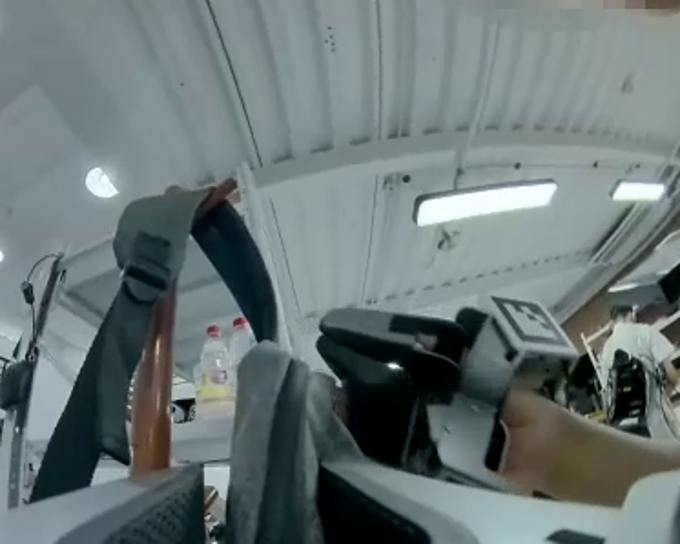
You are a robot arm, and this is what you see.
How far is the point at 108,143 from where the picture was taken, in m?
approx. 0.986 metres
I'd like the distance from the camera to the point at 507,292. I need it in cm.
approx. 357.8 centimetres
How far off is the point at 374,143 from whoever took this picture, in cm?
approx. 165.9 centimetres
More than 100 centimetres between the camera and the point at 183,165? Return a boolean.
true
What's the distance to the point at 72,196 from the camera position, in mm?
approx. 1087 millimetres
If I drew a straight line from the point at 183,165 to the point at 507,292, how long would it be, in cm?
approx. 384.2 centimetres
